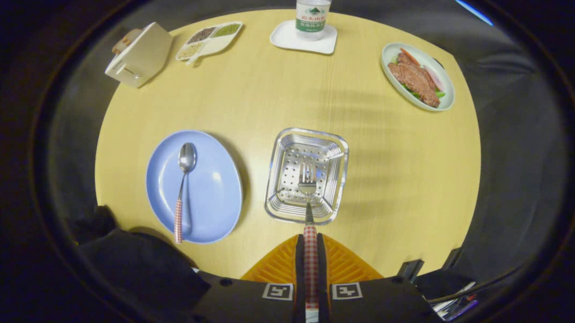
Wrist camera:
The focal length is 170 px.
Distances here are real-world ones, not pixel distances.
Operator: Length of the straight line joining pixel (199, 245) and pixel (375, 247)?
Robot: approx 0.328 m
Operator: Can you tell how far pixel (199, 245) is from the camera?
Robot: That's 0.264 m.
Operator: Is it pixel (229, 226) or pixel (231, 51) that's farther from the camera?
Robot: Pixel (231, 51) is further away.
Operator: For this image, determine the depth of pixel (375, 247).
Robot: Its depth is about 0.249 m.
